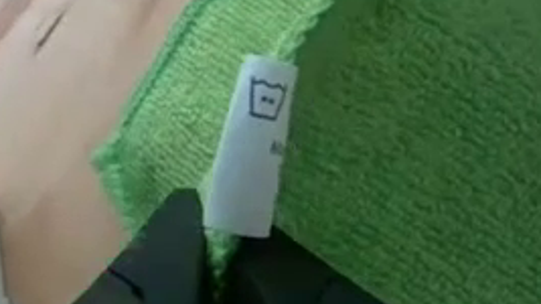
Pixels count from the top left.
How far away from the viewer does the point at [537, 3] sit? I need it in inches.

5.4 in

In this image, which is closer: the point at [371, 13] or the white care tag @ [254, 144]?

The white care tag @ [254, 144]

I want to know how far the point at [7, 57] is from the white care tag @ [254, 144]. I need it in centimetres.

10.7 cm

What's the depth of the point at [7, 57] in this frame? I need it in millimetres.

171 mm

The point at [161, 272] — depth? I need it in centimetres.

7.4 cm

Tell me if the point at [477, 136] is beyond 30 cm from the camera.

Nope

